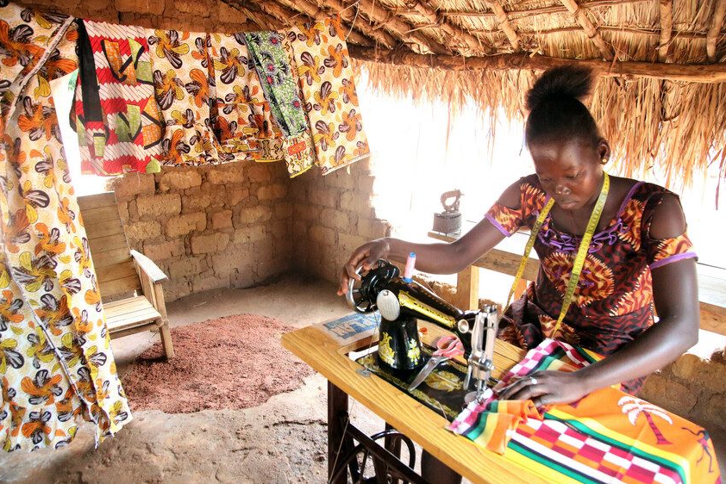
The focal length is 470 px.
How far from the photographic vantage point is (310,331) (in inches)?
71.4

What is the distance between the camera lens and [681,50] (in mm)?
2288

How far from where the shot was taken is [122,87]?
7.99 ft

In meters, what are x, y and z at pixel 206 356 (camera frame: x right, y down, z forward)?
(-1.22, 0.90, 3.69)

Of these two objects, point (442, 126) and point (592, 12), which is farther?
point (442, 126)

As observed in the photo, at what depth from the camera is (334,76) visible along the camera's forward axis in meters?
2.98

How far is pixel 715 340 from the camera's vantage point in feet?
10.2

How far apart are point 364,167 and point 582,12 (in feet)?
8.13

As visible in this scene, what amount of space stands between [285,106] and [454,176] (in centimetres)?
268

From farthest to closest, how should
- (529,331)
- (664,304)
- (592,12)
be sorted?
(592,12) → (529,331) → (664,304)

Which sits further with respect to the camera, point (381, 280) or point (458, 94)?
point (458, 94)

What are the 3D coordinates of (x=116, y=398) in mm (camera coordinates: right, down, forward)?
(-1373, 873, 2644)

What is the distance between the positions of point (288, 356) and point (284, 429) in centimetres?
87

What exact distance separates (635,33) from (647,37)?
7 centimetres

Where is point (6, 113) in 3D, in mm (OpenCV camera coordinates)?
(-1537, -556, 2045)

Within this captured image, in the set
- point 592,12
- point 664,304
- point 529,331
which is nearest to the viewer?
point 664,304

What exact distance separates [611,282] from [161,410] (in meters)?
2.73

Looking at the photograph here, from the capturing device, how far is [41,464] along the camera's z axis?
2.60m

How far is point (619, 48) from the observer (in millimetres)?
2458

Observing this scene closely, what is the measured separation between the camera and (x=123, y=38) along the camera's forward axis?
7.76ft

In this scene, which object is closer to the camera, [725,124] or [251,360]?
[725,124]

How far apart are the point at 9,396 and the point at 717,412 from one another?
3870 millimetres

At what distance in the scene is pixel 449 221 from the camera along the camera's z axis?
3356mm
